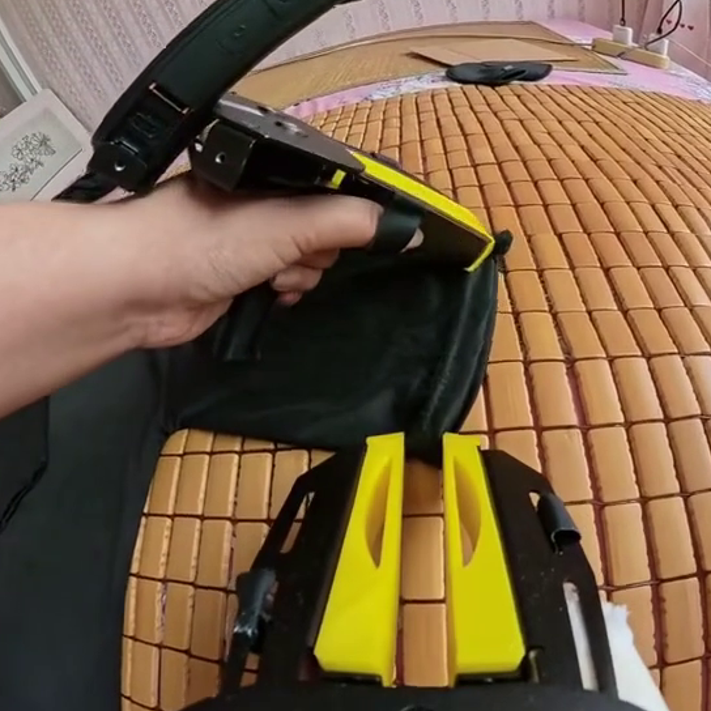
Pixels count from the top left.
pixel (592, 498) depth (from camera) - 13.5cm
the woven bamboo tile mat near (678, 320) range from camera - 17.1cm
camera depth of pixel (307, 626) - 5.5cm
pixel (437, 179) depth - 32.8cm
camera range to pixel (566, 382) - 17.3cm
